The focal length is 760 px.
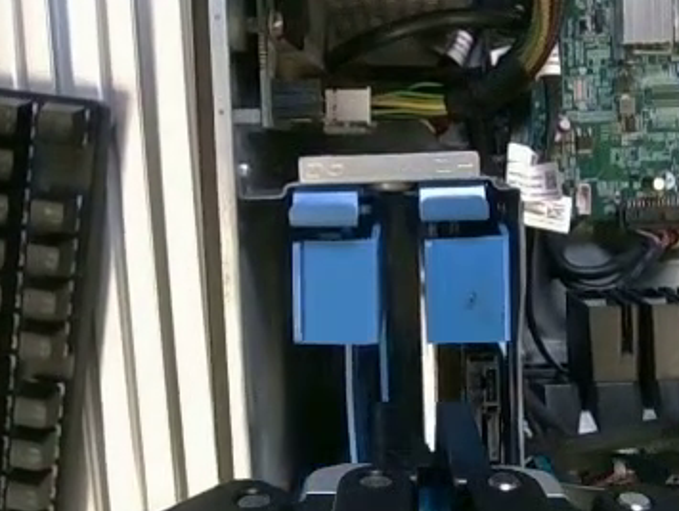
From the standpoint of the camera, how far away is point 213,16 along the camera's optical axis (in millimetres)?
170

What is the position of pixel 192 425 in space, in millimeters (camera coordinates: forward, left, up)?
(372, 71, -81)

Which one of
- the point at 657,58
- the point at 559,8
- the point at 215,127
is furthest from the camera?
the point at 657,58

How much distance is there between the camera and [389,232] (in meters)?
0.207

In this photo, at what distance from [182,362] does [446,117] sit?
187 mm

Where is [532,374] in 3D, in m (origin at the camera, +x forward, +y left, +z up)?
(0.291, -0.075, -0.045)

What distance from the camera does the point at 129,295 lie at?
367mm

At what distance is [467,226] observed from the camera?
0.624 feet

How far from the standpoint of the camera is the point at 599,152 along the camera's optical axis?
313 millimetres

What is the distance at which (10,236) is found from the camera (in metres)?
0.330

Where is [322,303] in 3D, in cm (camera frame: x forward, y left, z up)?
(19.1, 0.4, -1.2)

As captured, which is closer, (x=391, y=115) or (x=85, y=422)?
(x=391, y=115)

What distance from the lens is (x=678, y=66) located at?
11.98 inches

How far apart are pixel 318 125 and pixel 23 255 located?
0.160 metres

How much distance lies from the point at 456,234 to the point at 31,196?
0.706ft

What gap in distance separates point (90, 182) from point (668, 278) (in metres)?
0.260

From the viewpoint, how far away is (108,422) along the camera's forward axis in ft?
1.233

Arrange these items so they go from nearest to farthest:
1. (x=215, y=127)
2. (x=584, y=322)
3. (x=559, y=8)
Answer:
(x=215, y=127) < (x=559, y=8) < (x=584, y=322)

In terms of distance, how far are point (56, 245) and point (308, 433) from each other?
0.151 m

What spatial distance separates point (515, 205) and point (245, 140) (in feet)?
0.230

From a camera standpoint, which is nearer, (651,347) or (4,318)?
(651,347)

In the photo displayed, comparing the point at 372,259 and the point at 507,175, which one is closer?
the point at 372,259

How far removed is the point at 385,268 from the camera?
7.89 inches
